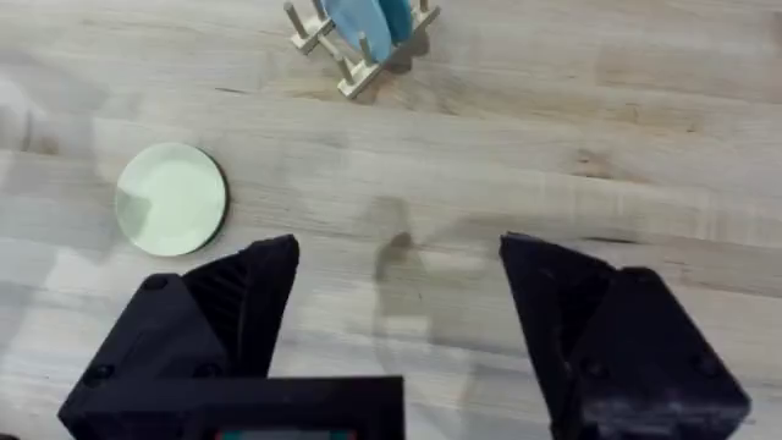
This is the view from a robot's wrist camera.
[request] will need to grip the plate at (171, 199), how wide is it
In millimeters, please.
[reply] Maybe 123 millimeters.
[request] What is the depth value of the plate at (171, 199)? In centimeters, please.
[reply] It's roughly 45.5 centimeters from the lens.
